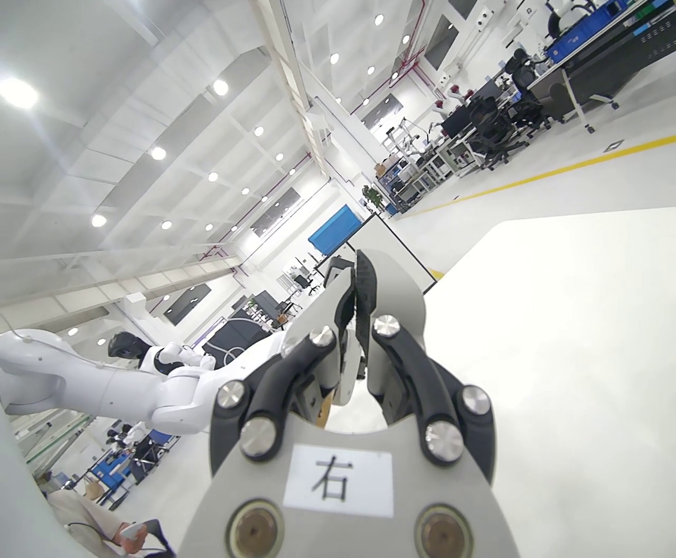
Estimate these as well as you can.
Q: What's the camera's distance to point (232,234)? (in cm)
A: Close to 629.9 cm.
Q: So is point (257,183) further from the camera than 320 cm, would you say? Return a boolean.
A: True
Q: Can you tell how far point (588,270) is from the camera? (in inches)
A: 11.9 in or so.
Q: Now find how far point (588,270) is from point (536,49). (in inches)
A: 190.7 in or so.
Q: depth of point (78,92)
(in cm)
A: The camera is 220.9 cm from point (78,92).
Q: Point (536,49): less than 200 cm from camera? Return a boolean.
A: False
